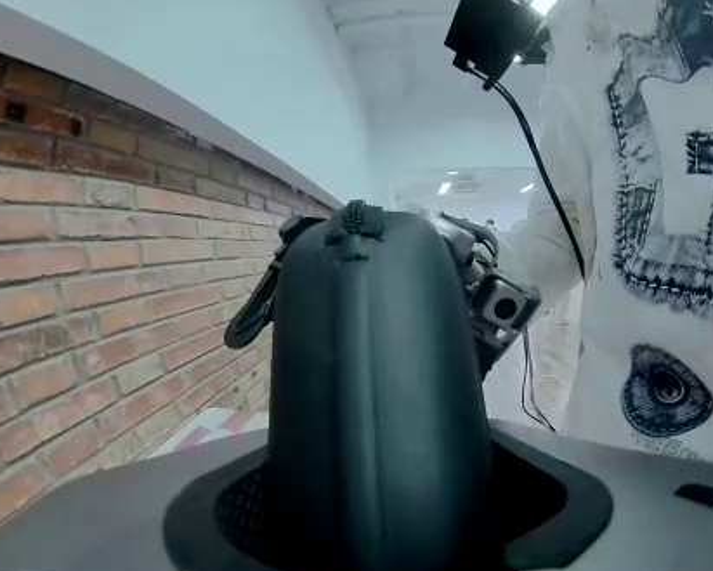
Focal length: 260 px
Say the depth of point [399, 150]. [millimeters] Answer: Roughly 2553 mm from the viewpoint.
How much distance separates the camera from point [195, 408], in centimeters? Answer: Around 57.4 cm.
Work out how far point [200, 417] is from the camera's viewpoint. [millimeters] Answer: Roughly 566 mm from the viewpoint.
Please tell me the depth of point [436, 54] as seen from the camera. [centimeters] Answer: Point [436, 54] sits about 164.4 cm away.
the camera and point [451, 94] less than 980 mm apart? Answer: no
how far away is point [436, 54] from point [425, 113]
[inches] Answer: Approximately 27.6 in.
